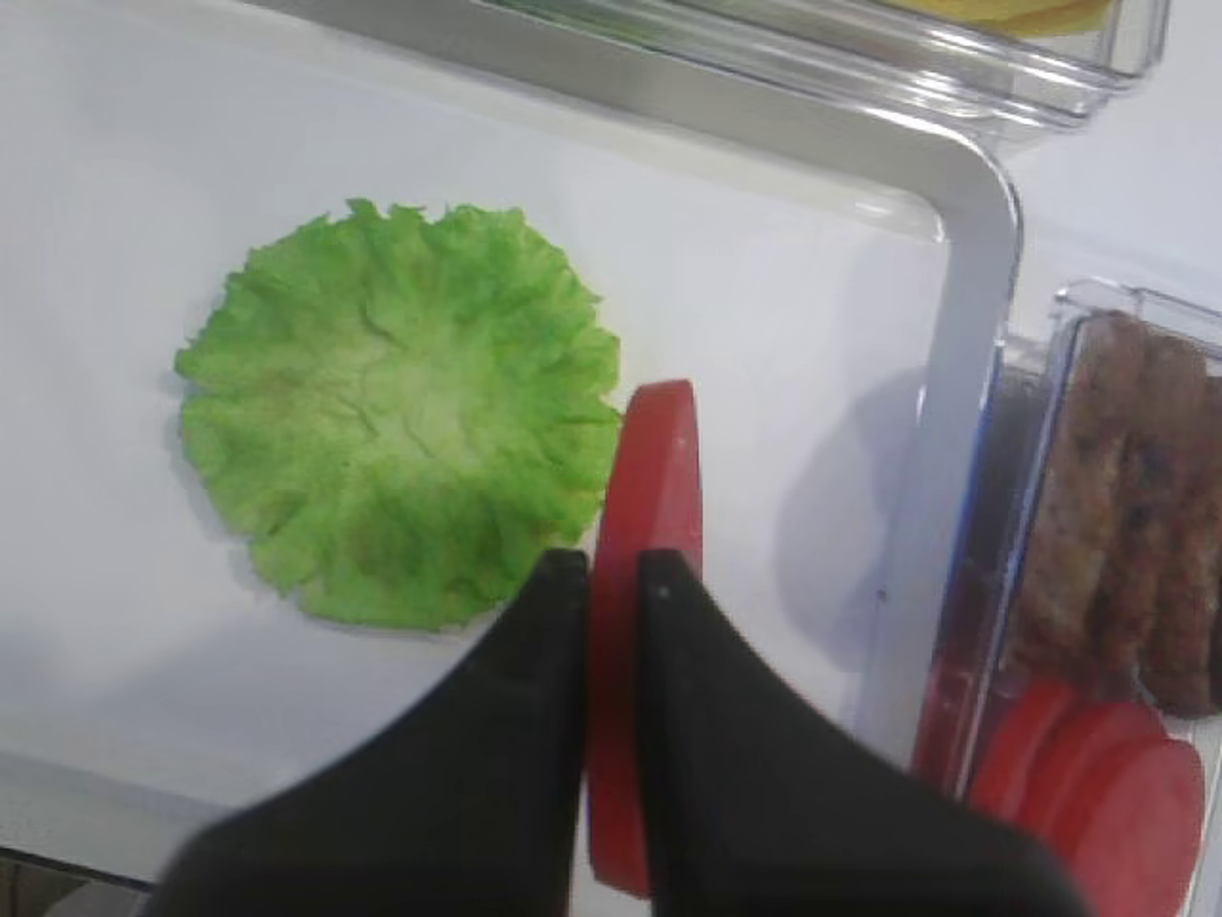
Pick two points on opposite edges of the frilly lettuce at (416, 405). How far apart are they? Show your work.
True size ≈ 11.6 cm
Opposite edges: (219, 517), (598, 302)
Size in the image = sqrt((598 - 219)^2 + (517 - 302)^2) = 436 px
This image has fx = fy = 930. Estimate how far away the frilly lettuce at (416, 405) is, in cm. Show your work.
Depth = focal length * true size / size in the image = 930 * 11.6 / 436 = 24.7 cm
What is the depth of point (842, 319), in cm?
28.9
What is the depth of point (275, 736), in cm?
26.1
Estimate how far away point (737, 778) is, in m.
0.07
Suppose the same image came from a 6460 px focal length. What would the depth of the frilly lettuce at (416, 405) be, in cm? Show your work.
Depth = focal length * true size / size in the image = 6460 * 11.6 / 436 = 171.9 cm
